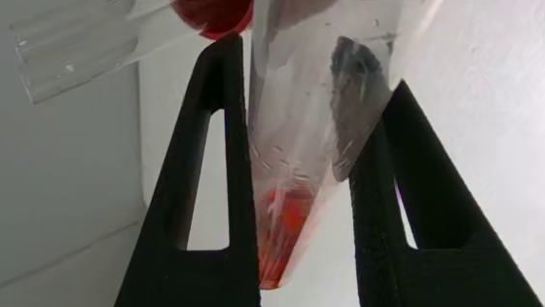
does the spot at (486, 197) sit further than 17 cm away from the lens Yep.
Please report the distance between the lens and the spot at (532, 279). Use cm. 31.9
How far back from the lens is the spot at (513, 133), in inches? 11.7
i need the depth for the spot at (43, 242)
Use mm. 582
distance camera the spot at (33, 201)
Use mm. 551
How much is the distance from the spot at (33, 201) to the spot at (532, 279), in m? 0.409
